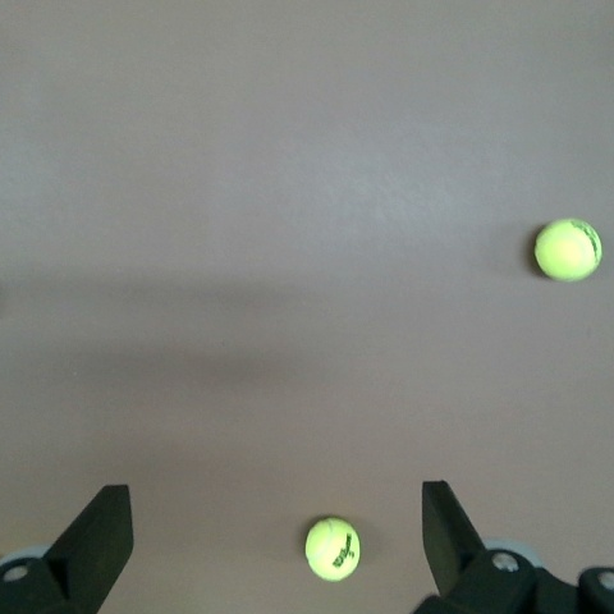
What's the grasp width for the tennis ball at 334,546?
about 0.064 meters
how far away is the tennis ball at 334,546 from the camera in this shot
about 0.595 meters
